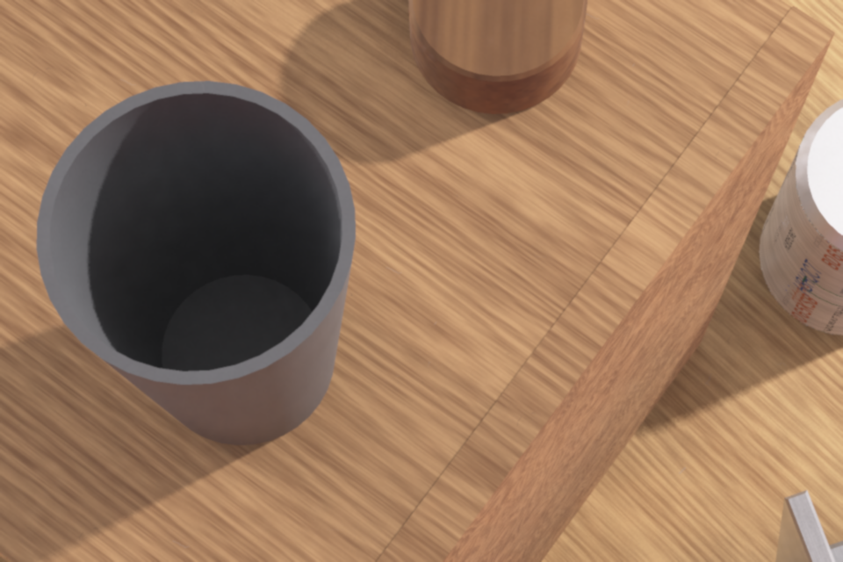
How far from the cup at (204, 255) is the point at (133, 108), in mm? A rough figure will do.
88 mm.
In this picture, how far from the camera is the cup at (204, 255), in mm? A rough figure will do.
551 mm.
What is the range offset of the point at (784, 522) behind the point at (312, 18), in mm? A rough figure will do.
135 mm.
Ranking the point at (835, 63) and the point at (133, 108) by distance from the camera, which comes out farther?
The point at (835, 63).
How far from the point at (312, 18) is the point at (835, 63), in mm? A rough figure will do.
417 mm.
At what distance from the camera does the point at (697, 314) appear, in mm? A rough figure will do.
794 mm.
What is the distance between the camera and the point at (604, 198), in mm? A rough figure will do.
577 mm.
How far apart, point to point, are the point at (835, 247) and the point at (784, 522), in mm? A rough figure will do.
133 mm.
